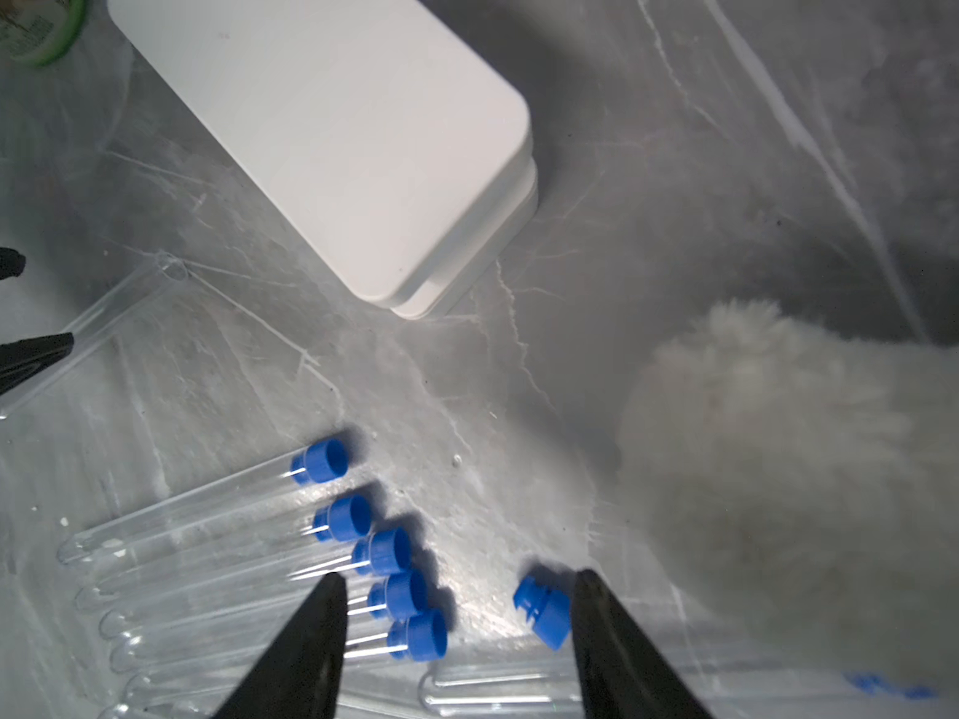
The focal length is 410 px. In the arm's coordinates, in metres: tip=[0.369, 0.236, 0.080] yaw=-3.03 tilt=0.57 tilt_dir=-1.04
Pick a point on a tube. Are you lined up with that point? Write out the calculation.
Tube: pixel (315, 464)
Where the gripper would land: (491, 512)
Offset right in the picture ~ -0.069 m
Offset up in the picture ~ 0.015 m
Picture right, in the arm's axes = (cos(yaw), sin(yaw)) = (cos(-3.03), sin(-3.03)) = (-0.994, -0.111)
Picture up, in the arm's axes = (-sin(yaw), cos(yaw)) = (0.111, -0.994)
Move = offset right * picture right + offset up * picture up = -0.069 * (-0.994, -0.111) + 0.015 * (0.111, -0.994) = (0.070, -0.007) m
New position = tip + move = (0.369, 0.236) + (0.070, -0.007) = (0.439, 0.229) m
Length of the move = sqrt(0.070**2 + (-0.007)**2) = 0.070 m
Lined up (within 0.02 m)? 0.070 >= 0.02, so no
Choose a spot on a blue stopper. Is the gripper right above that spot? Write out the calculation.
Blue stopper: pixel (544, 603)
Where the gripper would land: (491, 512)
Offset right in the picture ~ 0.020 m
Offset up in the picture ~ -0.024 m
Picture right, in the arm's axes = (cos(yaw), sin(yaw)) = (cos(-3.03), sin(-3.03)) = (-0.994, -0.111)
Picture up, in the arm's axes = (-sin(yaw), cos(yaw)) = (0.111, -0.994)
Move = offset right * picture right + offset up * picture up = 0.020 * (-0.994, -0.111) + (-0.024) * (0.111, -0.994) = (-0.023, 0.022) m
New position = tip + move = (0.369, 0.236) + (-0.023, 0.022) = (0.346, 0.258) m
Length of the move = sqrt((-0.023)**2 + 0.022**2) = 0.032 m
Lined up (within 0.02 m)? 0.032 >= 0.02, so no
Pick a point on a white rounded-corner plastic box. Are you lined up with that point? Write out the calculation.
White rounded-corner plastic box: pixel (376, 129)
Where the gripper would land: (491, 512)
Offset right in the picture ~ -0.023 m
Offset up in the picture ~ 0.109 m
Picture right, in the arm's axes = (cos(yaw), sin(yaw)) = (cos(-3.03), sin(-3.03)) = (-0.994, -0.111)
Picture up, in the arm's axes = (-sin(yaw), cos(yaw)) = (0.111, -0.994)
Move = offset right * picture right + offset up * picture up = -0.023 * (-0.994, -0.111) + 0.109 * (0.111, -0.994) = (0.035, -0.106) m
New position = tip + move = (0.369, 0.236) + (0.035, -0.106) = (0.404, 0.130) m
Length of the move = sqrt(0.035**2 + (-0.106)**2) = 0.112 m
Lined up (within 0.02 m)? 0.112 >= 0.02, so no
